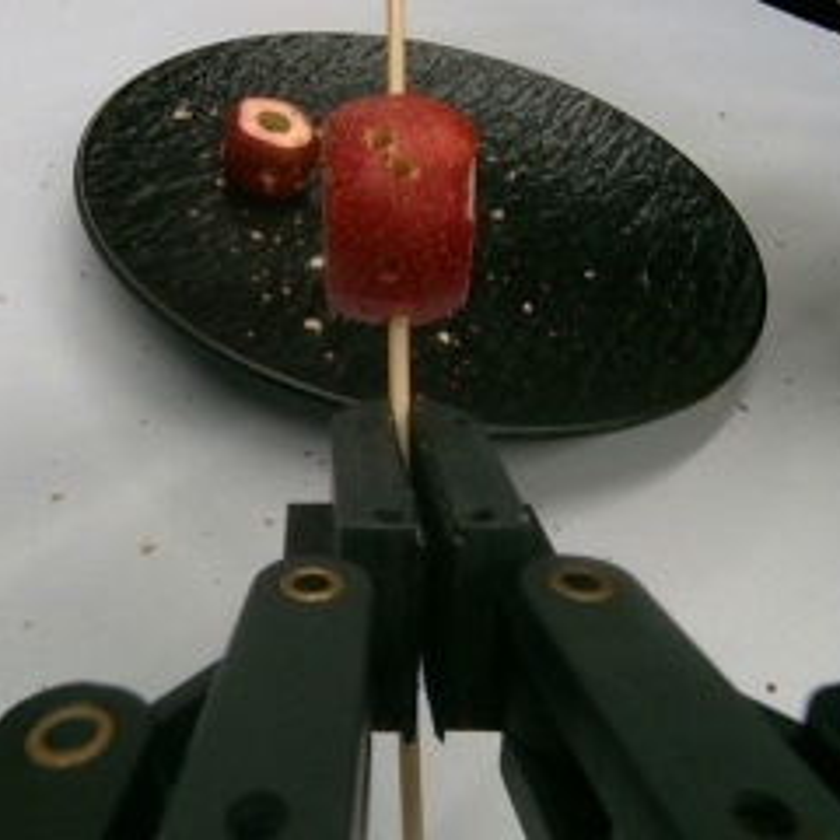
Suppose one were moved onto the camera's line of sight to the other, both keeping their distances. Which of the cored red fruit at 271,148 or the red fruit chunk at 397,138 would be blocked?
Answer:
The cored red fruit.
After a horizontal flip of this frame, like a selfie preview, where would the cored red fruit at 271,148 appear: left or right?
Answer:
Right.
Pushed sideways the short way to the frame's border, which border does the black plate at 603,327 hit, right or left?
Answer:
Right.
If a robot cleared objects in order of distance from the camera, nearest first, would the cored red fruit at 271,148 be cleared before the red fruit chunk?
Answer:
No.
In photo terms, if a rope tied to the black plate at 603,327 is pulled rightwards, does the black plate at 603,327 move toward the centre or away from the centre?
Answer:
Away from the centre.
